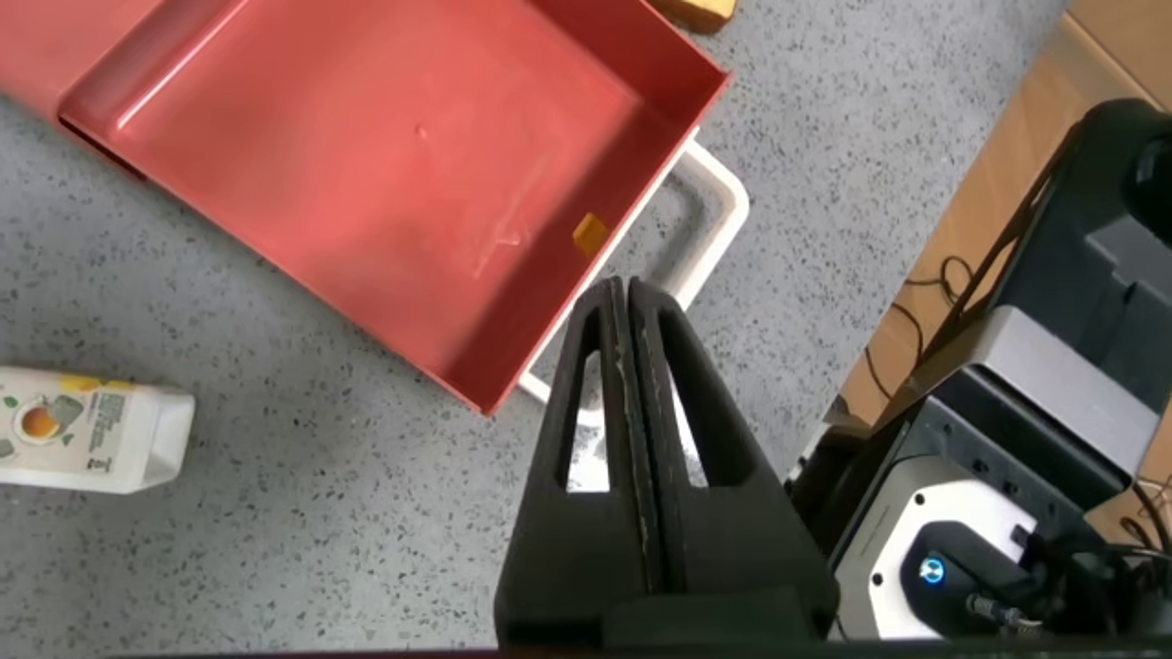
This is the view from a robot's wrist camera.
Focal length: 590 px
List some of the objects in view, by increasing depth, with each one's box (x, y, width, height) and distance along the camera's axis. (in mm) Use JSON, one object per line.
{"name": "white bottle", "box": [0, 366, 194, 128], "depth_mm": 215}
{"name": "small orange piece", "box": [573, 212, 37, 44], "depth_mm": 286}

